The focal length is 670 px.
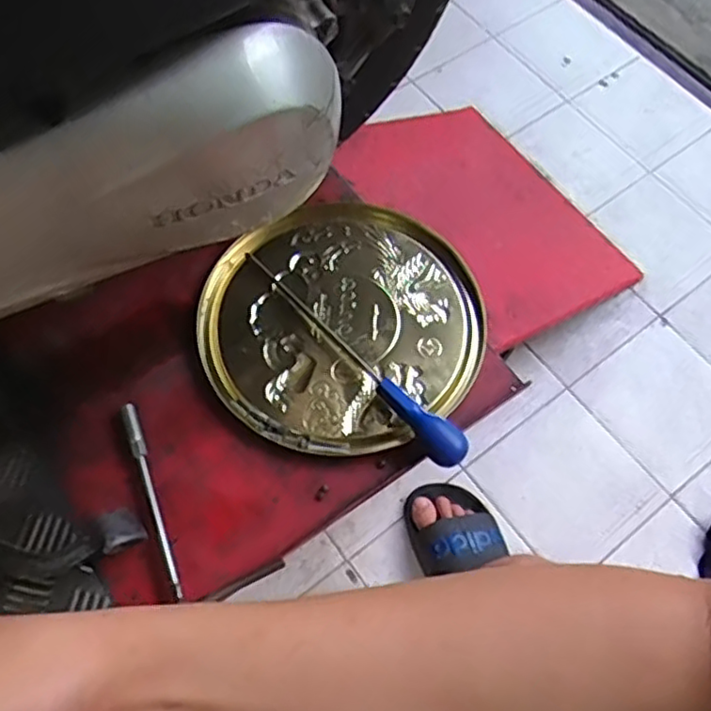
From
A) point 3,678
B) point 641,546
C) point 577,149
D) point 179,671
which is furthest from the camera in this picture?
point 577,149

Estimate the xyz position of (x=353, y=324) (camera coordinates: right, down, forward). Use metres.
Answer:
(-0.002, -0.029, 0.636)

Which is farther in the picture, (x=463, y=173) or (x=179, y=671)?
(x=463, y=173)

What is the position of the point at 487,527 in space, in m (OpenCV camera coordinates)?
(0.164, 0.213, 0.835)

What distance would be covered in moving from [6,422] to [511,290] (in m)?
0.65

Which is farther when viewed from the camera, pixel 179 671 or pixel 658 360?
pixel 658 360

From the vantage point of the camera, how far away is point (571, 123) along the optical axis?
3.826 ft

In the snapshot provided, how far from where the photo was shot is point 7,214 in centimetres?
31.7

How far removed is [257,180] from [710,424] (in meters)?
0.82

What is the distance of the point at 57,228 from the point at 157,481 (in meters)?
0.30

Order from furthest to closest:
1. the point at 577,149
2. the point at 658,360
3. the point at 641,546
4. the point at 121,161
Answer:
the point at 577,149 → the point at 658,360 → the point at 641,546 → the point at 121,161

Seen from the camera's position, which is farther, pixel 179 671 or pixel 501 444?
pixel 501 444

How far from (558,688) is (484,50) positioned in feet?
3.92

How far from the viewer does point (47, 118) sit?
307mm

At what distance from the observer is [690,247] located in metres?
1.10

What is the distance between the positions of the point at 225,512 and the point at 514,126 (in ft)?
3.19

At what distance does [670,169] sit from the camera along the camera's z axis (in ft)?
3.85

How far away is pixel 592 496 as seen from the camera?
90.1cm

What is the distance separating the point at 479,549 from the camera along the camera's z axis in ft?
2.66

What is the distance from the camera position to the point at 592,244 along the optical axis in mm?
1079

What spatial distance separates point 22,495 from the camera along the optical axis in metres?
0.57

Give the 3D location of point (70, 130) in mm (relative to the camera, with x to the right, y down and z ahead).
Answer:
(-133, -105, 314)

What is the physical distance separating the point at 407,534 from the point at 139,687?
2.119ft
